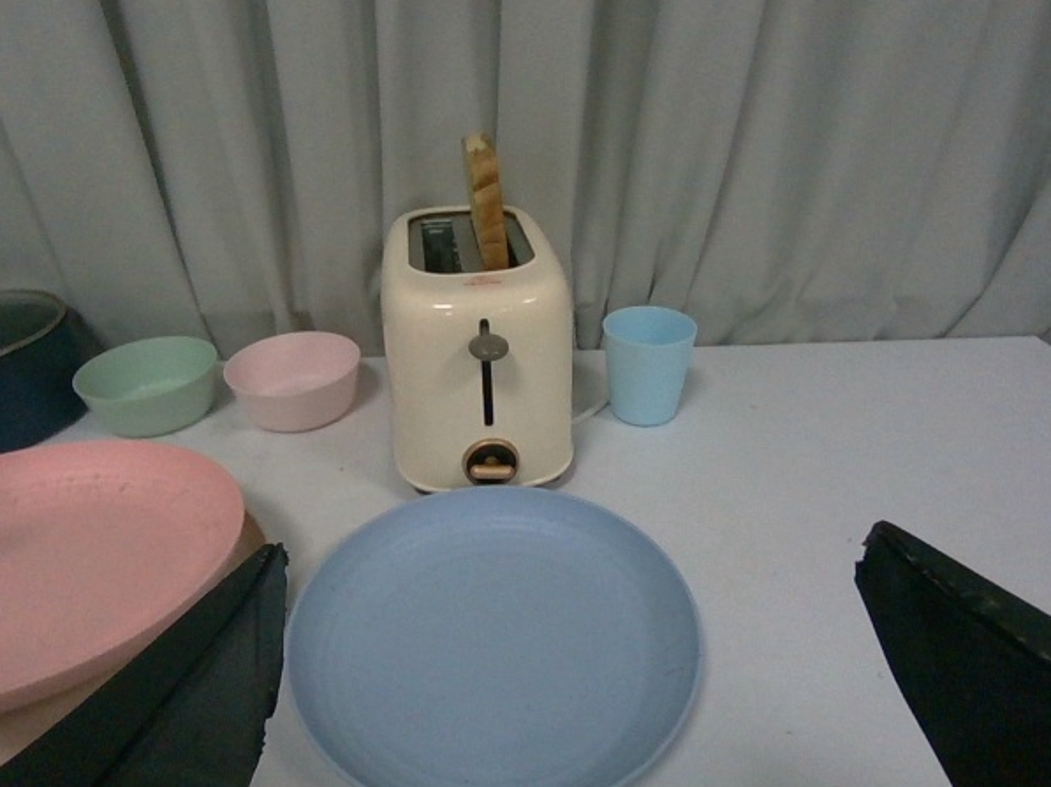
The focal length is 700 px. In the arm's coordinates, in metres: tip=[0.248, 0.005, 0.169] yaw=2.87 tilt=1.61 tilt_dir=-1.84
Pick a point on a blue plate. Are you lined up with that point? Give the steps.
Blue plate: at (492, 647)
Going straight down, the gripper lands: below the picture
Error right in the picture ≈ -0.015 m
Error up in the picture ≈ 0.207 m
Picture right, in the arm's axes = (cos(yaw), sin(yaw)) = (cos(2.87), sin(2.87)) = (-0.963, 0.268)
Picture up, in the arm's axes = (-sin(yaw), cos(yaw)) = (-0.268, -0.963)
Move = error right · picture right + error up · picture up = -0.015 · (-0.963, 0.268) + 0.207 · (-0.268, -0.963) = (-0.041, -0.203) m
Goal = tip + move = (0.248, 0.005) + (-0.041, -0.203) = (0.207, -0.198) m
Distance to move = √((-0.041)² + (-0.203)²) = 0.207 m
Lined up (within 0.02 m)? 0.207 ≥ 0.02, so no
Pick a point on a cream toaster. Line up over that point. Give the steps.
Cream toaster: at (476, 374)
Going straight down, the gripper lands: below the picture
Error right in the picture ≈ -0.023 m
Error up in the picture ≈ 0.327 m
Picture right, in the arm's axes = (cos(yaw), sin(yaw)) = (cos(2.87), sin(2.87)) = (-0.963, 0.268)
Picture up, in the arm's axes = (-sin(yaw), cos(yaw)) = (-0.268, -0.963)
Move = error right · picture right + error up · picture up = -0.023 · (-0.963, 0.268) + 0.327 · (-0.268, -0.963) = (-0.065, -0.321) m
Goal = tip + move = (0.248, 0.005) + (-0.065, -0.321) = (0.183, -0.316) m
Distance to move = √((-0.065)² + (-0.321)²) = 0.328 m
Already lined up (within 0.02 m)? 0.328 ≥ 0.02, so no
